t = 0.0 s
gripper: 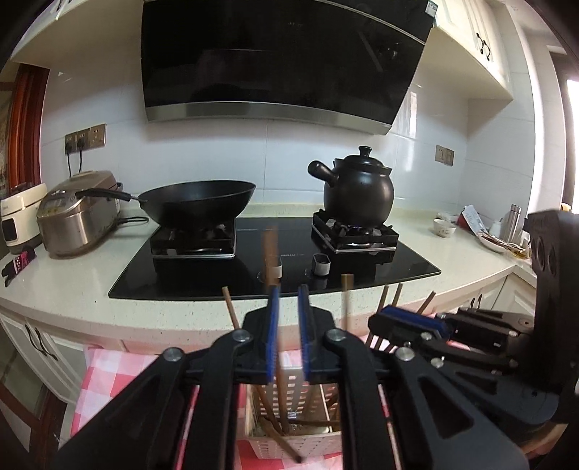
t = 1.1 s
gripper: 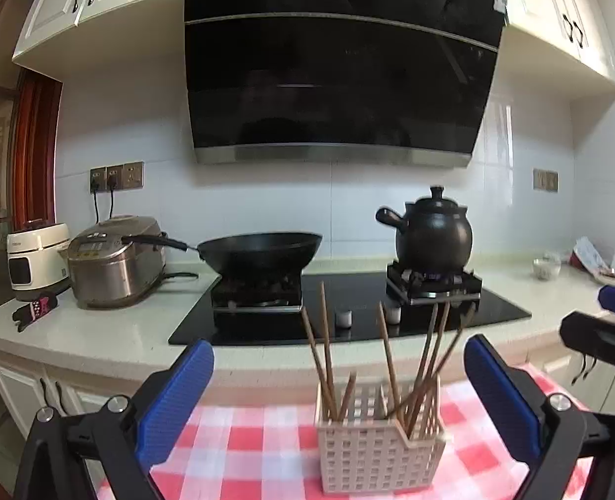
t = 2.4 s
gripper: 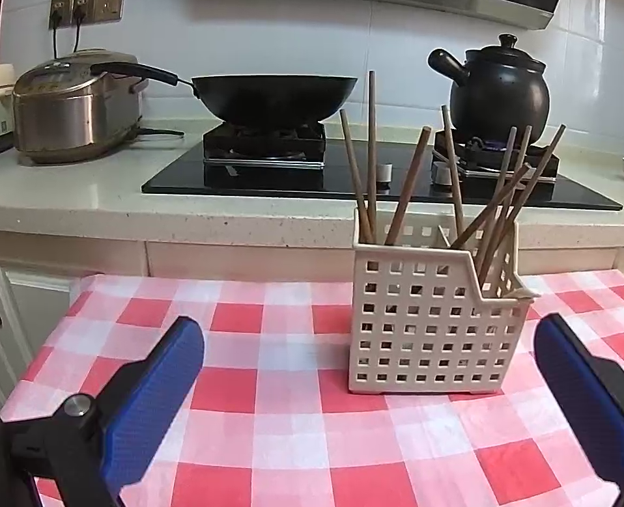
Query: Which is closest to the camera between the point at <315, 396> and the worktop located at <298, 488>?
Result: worktop located at <298, 488>
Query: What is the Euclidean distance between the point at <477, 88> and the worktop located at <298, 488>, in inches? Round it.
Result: 28
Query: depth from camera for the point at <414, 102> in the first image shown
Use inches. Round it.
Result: 32
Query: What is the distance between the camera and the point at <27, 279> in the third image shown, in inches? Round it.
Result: 21
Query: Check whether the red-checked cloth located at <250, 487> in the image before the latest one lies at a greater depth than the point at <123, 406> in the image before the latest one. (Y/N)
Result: Y
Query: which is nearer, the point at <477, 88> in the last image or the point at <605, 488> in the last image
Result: point at <605, 488> in the last image
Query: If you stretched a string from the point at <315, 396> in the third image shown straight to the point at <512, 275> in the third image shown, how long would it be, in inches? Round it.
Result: 8
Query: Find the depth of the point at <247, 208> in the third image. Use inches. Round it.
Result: 19
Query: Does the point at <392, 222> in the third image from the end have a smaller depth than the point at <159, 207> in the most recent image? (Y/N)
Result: N
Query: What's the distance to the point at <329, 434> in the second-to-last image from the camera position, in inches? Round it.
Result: 11
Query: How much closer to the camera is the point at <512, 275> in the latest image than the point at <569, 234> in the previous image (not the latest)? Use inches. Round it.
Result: 30
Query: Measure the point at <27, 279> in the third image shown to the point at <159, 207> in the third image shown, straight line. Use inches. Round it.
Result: 12
